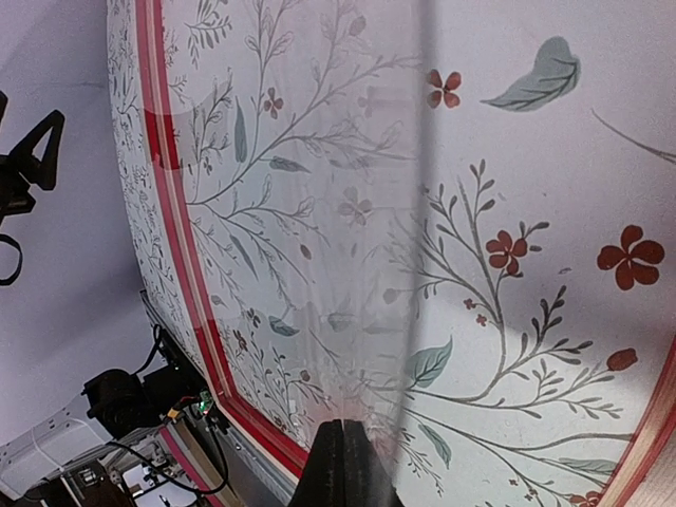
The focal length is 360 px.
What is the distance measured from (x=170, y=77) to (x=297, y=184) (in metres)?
0.163

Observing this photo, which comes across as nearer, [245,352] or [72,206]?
[245,352]

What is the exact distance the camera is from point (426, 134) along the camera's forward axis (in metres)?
0.101

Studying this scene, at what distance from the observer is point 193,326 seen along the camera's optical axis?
0.294 metres

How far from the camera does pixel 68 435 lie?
320 millimetres

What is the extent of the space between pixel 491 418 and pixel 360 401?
2.90 inches

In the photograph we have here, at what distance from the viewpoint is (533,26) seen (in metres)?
0.067

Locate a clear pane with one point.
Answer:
[359,264]

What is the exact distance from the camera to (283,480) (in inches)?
12.94

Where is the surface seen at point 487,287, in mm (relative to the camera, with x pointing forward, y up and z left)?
(102, -11, -44)

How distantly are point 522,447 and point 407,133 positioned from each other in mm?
117

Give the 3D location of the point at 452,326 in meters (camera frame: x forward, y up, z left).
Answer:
(0.117, -0.026, -0.038)

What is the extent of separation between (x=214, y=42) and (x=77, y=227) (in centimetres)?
46.9

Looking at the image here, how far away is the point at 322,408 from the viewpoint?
0.204 meters

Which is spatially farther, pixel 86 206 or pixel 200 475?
pixel 200 475

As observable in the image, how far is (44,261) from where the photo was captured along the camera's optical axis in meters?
0.443

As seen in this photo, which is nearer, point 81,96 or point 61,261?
point 81,96

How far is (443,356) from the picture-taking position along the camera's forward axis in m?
0.124
